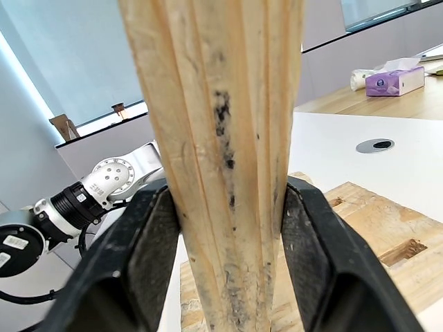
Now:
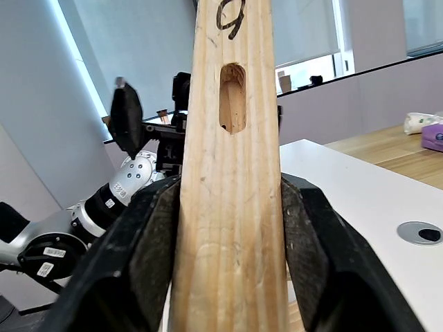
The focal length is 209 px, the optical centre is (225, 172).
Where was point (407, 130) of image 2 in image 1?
[353, 87]
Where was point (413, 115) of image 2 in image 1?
[357, 72]
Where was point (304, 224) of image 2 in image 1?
on the gripper
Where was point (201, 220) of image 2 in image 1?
moved
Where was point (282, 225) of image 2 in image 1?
on the gripper
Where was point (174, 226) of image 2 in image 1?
on the gripper
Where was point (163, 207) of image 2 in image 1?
on the gripper
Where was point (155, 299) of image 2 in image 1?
on the gripper
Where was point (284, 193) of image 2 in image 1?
on the gripper
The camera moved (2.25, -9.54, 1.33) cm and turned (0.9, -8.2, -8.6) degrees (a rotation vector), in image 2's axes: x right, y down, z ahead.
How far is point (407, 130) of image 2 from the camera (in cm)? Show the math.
Match in image 1: (353, 87)
Lens distortion: small
Without the rotation = (353, 87) rotated by (-0.9, 8.2, 8.6) degrees = (410, 106)
Disparity in y = 106 - 130 = -24 px
Pixels from centre = 106 - 172 = -66 px
Depth = (focal length × move down - pixels from centre × move ahead) / disparity = (209 × (-9.54) - (-66) × 1.33) / (-24) = (-1993.86 - (-87.78)) / (-24) = -1906.08 / (-24) = 79.4 cm
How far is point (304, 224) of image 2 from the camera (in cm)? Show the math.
Match in image 1: it moves with the camera, so can't triangulate
Depth ≈ 6.0 cm
